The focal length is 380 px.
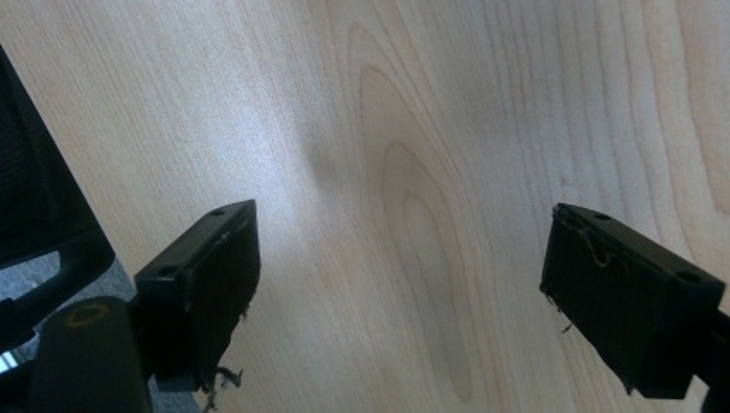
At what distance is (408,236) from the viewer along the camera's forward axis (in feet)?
0.507

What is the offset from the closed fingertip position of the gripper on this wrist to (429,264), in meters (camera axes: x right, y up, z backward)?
(0.019, -0.018, -0.045)

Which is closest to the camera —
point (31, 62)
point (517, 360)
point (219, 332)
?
point (219, 332)

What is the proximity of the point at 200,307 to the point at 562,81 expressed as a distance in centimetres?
14.2

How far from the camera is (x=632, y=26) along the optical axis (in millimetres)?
134

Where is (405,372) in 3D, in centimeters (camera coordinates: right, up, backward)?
(1.9, -7.6, -17.1)

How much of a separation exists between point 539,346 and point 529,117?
0.335 ft

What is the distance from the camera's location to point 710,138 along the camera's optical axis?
144 mm

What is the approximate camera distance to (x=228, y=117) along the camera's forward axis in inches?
5.61

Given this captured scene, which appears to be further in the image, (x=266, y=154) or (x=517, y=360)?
(x=517, y=360)

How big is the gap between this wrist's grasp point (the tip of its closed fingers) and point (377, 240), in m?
0.043

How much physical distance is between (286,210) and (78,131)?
0.085 metres

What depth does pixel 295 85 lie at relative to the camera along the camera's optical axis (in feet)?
0.458

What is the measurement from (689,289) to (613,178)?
4.00 inches

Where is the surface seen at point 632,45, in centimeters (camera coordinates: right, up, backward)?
(9.8, 5.9, -13.6)

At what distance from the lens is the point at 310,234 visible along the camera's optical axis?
0.154 metres

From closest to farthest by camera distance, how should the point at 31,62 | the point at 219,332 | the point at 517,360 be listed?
the point at 219,332 → the point at 31,62 → the point at 517,360

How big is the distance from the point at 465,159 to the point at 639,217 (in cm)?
7.7

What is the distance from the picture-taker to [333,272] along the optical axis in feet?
0.520

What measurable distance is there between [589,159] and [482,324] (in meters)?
0.082

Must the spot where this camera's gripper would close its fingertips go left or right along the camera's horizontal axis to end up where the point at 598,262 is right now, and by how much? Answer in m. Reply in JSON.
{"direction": "right", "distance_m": 0.041}

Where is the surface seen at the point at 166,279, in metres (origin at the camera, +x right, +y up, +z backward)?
(-0.033, -0.012, -0.062)

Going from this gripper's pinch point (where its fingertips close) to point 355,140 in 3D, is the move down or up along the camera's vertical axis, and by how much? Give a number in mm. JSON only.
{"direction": "up", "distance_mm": 32}

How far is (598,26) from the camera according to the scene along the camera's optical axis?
13.4cm

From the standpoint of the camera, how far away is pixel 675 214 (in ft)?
0.500
